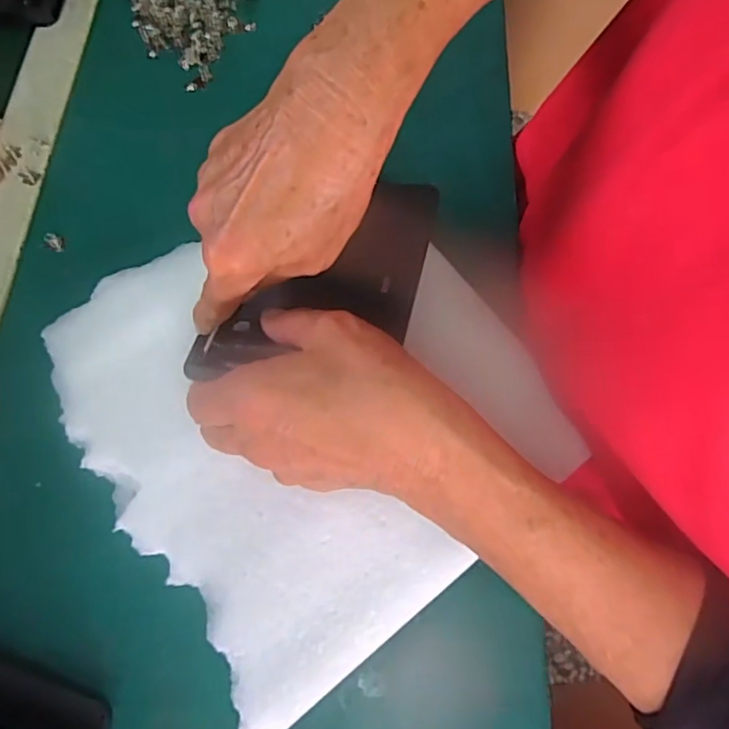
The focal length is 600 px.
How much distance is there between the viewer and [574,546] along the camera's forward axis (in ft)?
0.766

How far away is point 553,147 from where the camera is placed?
0.321 meters

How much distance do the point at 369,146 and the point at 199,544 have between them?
0.670 feet

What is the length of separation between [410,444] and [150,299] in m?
0.180

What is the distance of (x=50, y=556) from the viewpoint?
30.2 centimetres

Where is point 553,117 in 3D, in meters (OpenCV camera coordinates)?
(0.108, -0.142, 0.326)

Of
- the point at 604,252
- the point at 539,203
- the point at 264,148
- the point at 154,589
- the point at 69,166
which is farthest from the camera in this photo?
the point at 69,166

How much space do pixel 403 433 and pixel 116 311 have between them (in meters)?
0.187

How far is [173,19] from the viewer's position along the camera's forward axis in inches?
15.75

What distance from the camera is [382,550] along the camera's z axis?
0.983 ft

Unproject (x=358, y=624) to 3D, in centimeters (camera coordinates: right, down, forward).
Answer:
(-0.3, 11.6, 29.1)

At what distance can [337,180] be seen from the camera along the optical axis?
0.230 meters

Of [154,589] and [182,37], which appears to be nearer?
[154,589]

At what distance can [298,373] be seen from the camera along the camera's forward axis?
0.247 metres

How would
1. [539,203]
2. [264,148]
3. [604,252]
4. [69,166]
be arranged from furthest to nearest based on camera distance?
1. [69,166]
2. [539,203]
3. [604,252]
4. [264,148]

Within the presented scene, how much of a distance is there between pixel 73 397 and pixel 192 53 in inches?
9.83

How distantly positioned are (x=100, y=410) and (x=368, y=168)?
0.192 m

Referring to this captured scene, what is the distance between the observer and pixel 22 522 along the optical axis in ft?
1.011

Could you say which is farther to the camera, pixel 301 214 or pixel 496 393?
pixel 496 393

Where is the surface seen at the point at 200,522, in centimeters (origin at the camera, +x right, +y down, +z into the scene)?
(-8.0, 7.4, 30.4)

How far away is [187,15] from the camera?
1.322ft

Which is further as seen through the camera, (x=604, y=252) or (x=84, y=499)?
(x=84, y=499)

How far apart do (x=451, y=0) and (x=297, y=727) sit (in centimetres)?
31.3
